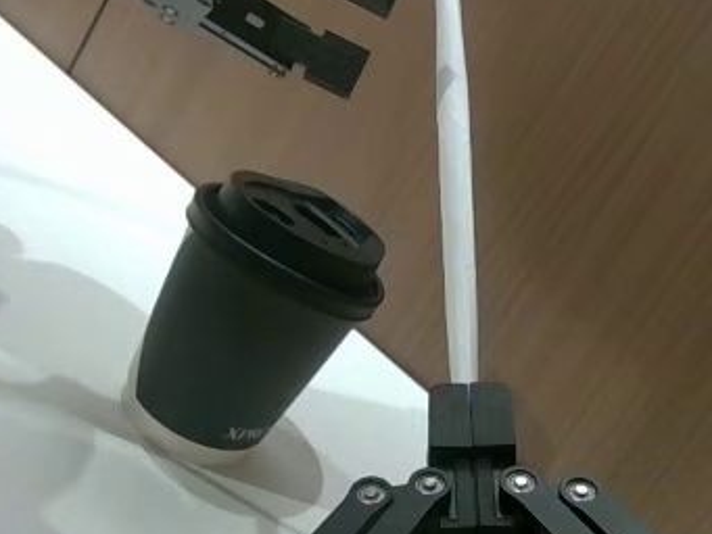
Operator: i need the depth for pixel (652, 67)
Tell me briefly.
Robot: The camera is separated from pixel (652, 67) by 473 mm.
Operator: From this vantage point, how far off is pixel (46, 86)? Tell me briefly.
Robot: The distance from the camera to pixel (46, 86) is 672 mm.
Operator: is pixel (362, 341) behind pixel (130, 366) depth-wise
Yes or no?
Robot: Yes
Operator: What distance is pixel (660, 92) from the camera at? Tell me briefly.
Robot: The camera sees pixel (660, 92) at a depth of 471 mm.
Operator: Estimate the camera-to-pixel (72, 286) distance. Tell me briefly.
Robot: In camera coordinates, pixel (72, 286) has a depth of 418 mm.
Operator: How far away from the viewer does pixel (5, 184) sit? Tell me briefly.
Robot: In camera coordinates, pixel (5, 184) has a depth of 477 mm.
